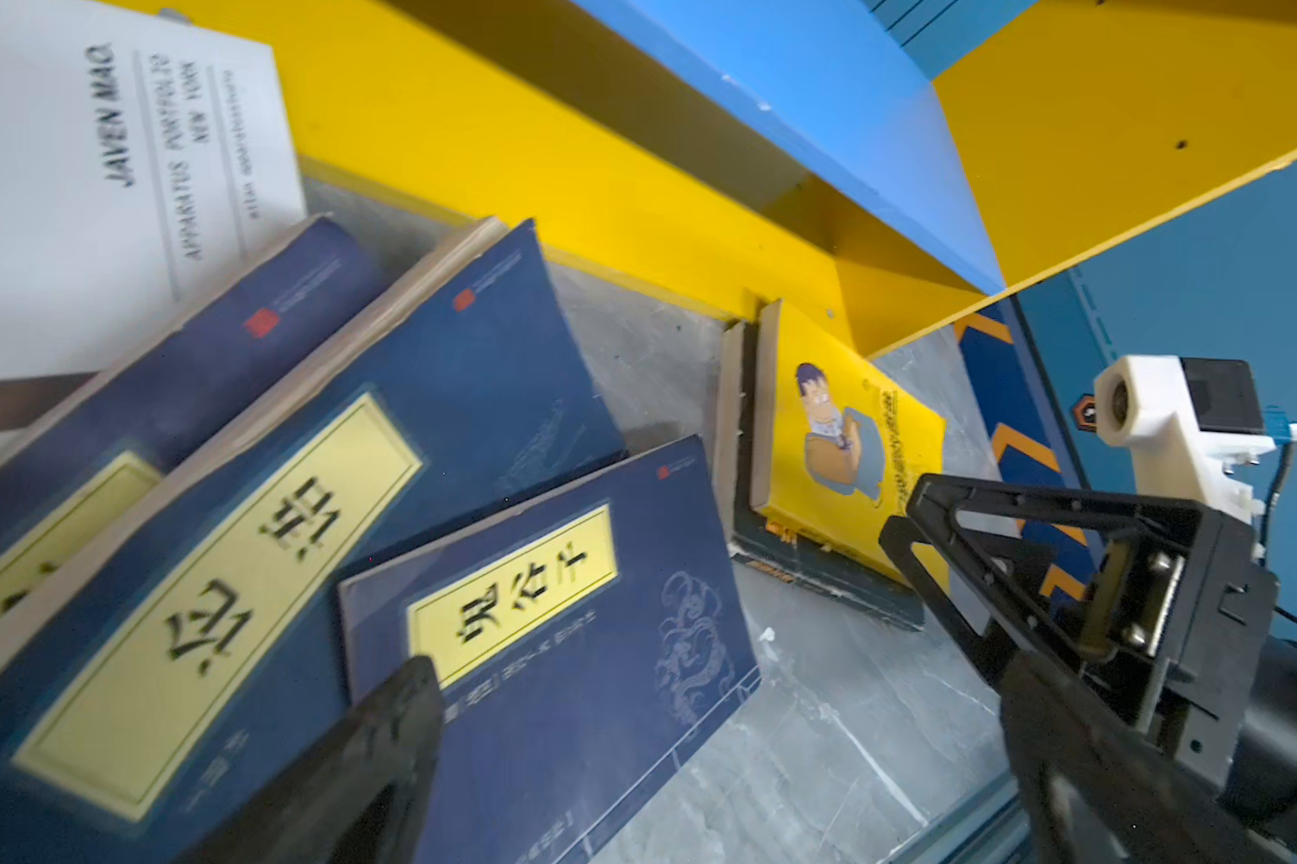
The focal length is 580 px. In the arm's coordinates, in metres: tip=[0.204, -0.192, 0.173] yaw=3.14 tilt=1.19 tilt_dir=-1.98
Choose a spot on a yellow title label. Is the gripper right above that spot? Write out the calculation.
Yellow title label: pixel (122, 483)
Going straight down, the gripper lands at: (366, 722)
Offset right in the image: about -0.081 m
Offset up in the image: about 0.044 m
Image right, in the arm's axes = (cos(yaw), sin(yaw)) = (cos(3.14), sin(3.14)) = (-1.000, 0.002)
Image up, in the arm's axes = (-sin(yaw), cos(yaw)) = (-0.002, -1.000)
Move = offset right * image right + offset up * image up = -0.081 * (-1.000, 0.002) + 0.044 * (-0.002, -1.000) = (0.081, -0.044) m
Goal = tip + move = (0.204, -0.192) + (0.081, -0.044) = (0.285, -0.236) m
Distance to move = sqrt(0.081^2 + (-0.044)^2) = 0.092 m
Lined up (within 0.02 m)? 0.092 >= 0.02, so no
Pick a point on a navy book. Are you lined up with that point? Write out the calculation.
Navy book: pixel (571, 609)
Going straight down, the gripper lands at: (366, 722)
Offset right in the image: about 0.055 m
Offset up in the image: about 0.035 m
Image right, in the arm's axes = (cos(yaw), sin(yaw)) = (cos(3.14), sin(3.14)) = (-1.000, 0.002)
Image up, in the arm's axes = (-sin(yaw), cos(yaw)) = (-0.002, -1.000)
Move = offset right * image right + offset up * image up = 0.055 * (-1.000, 0.002) + 0.035 * (-0.002, -1.000) = (-0.055, -0.035) m
Goal = tip + move = (0.204, -0.192) + (-0.055, -0.035) = (0.149, -0.227) m
Distance to move = sqrt((-0.055)^2 + (-0.035)^2) = 0.065 m
Lined up (within 0.02 m)? 0.065 >= 0.02, so no
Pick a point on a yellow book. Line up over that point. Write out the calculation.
Yellow book: pixel (847, 440)
Going straight down, the gripper lands at: (366, 722)
Offset right in the image: about 0.259 m
Offset up in the image: about 0.164 m
Image right, in the arm's axes = (cos(yaw), sin(yaw)) = (cos(3.14), sin(3.14)) = (-1.000, 0.002)
Image up, in the arm's axes = (-sin(yaw), cos(yaw)) = (-0.002, -1.000)
Move = offset right * image right + offset up * image up = 0.259 * (-1.000, 0.002) + 0.164 * (-0.002, -1.000) = (-0.259, -0.163) m
Goal = tip + move = (0.204, -0.192) + (-0.259, -0.163) = (-0.055, -0.355) m
Distance to move = sqrt((-0.259)^2 + (-0.163)^2) = 0.306 m
Lined up to begin with (within 0.02 m)? 0.306 >= 0.02, so no
